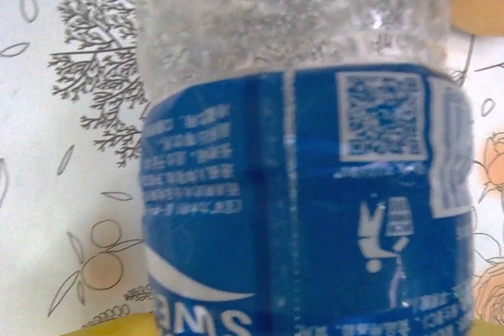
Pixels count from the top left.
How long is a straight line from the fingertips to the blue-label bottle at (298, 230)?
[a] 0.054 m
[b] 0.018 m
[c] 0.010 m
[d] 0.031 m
[a] 0.054 m
